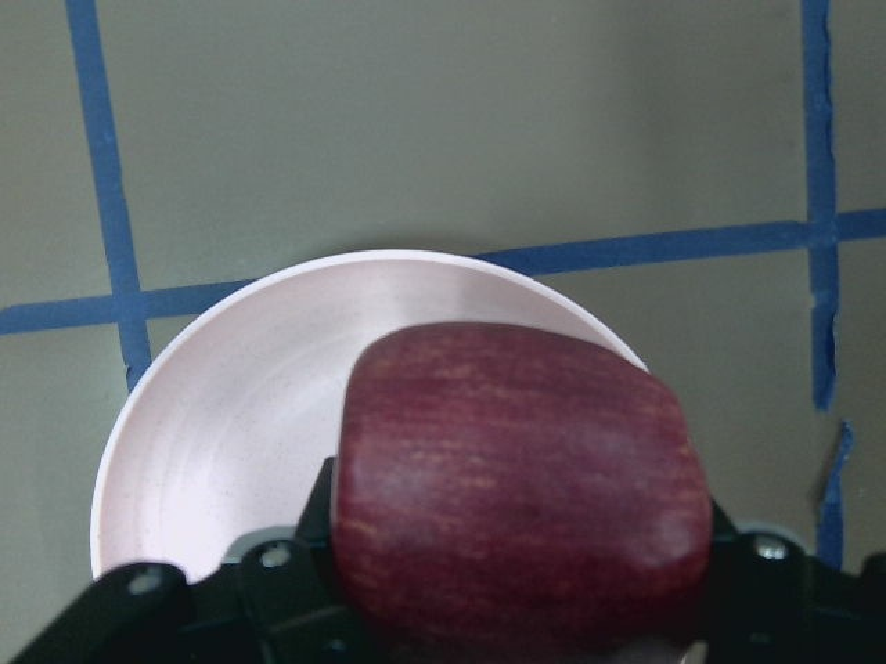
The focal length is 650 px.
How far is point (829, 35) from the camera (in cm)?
21.1
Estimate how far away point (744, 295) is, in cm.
22.3
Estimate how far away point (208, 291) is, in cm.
22.3
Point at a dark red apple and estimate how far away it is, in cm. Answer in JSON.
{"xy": [521, 501], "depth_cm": 10.9}
